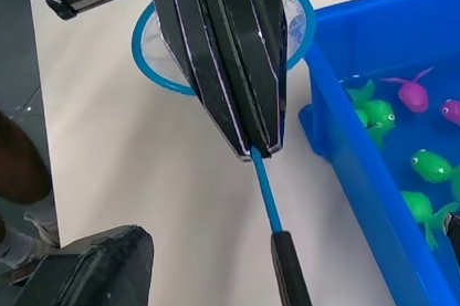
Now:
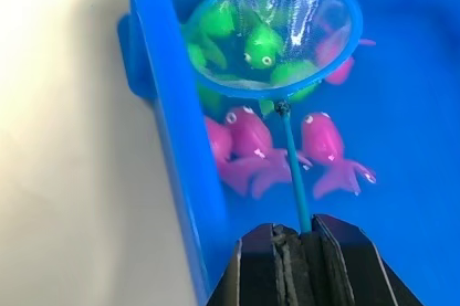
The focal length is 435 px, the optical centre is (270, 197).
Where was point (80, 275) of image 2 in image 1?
[341, 288]
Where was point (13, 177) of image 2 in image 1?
hidden
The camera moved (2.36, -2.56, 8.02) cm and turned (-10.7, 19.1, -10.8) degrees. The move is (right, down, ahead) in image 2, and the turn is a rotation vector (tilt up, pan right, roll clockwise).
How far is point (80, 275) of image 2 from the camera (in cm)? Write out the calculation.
In image 1: (341, 288)
Lens distortion: small
Corrected for the turn = (341, 288) rotated by (10.7, -19.1, 10.8) degrees = (185, 203)
Parallax in x = 185 − 80 = 105 px
Pixels from centre = 185 − 270 = -85 px
Depth = (focal length × move right − pixels from centre × move ahead) / parallax = (435 × 2.36 − (-85) × 8.02) / 105 = (1026.6 − (-681.7)) / 105 = 1708.3 / 105 = 16.3 cm
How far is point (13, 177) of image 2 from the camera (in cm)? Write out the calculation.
In image 1: hidden, so can't triangulate
Depth by eye ≈ 16.8 cm
